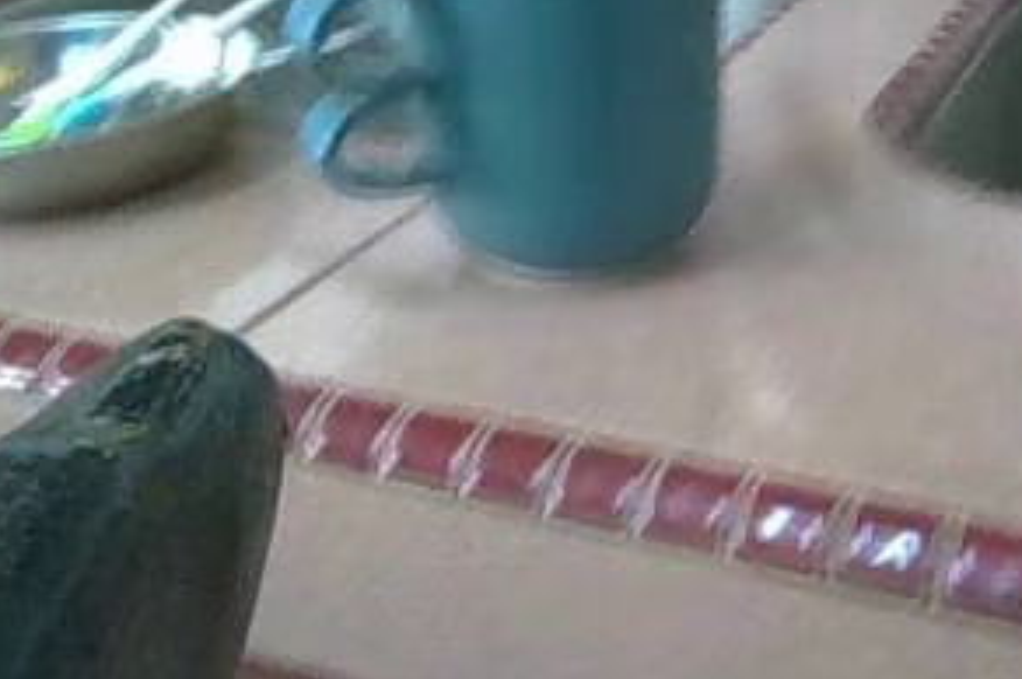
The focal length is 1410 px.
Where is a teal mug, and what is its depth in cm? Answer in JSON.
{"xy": [551, 103], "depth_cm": 32.7}
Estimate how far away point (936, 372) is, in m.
0.313
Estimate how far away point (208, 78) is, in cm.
47.3
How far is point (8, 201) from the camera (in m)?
0.413
